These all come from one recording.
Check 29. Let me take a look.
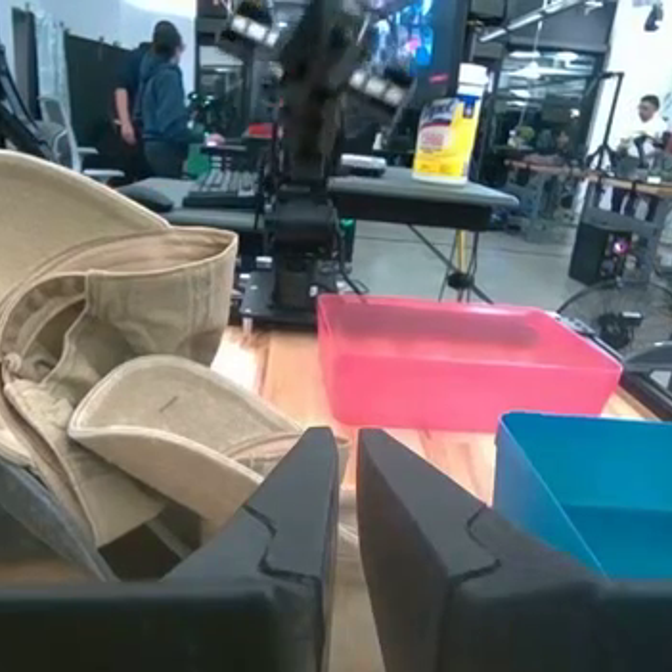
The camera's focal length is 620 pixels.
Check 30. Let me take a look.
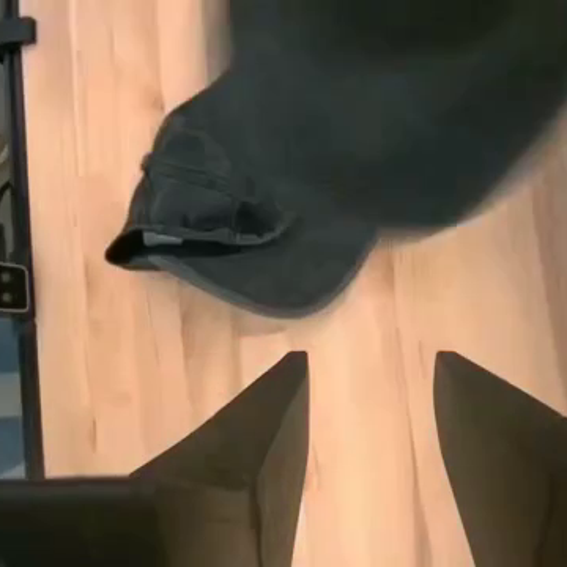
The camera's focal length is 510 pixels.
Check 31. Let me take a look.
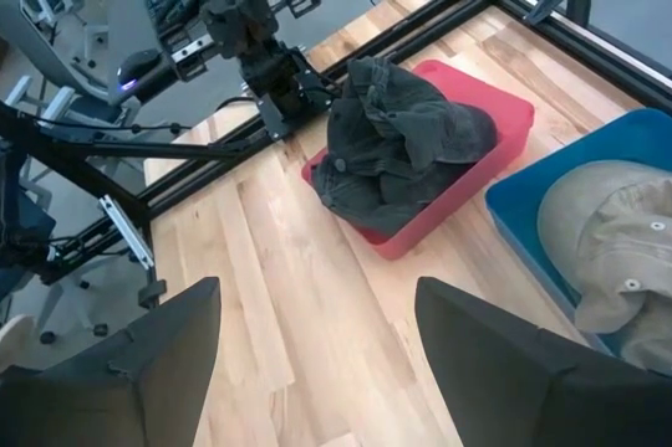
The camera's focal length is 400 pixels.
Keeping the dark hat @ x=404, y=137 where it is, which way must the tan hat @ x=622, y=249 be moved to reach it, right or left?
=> left
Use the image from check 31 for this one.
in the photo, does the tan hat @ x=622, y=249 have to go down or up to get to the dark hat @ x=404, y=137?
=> up
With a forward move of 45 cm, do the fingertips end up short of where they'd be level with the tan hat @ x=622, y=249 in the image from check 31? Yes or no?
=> no
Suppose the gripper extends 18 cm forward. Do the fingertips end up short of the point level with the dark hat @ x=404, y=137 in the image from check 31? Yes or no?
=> yes
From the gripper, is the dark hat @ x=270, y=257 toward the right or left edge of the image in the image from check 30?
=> left
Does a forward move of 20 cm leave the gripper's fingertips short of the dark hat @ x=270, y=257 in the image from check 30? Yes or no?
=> yes
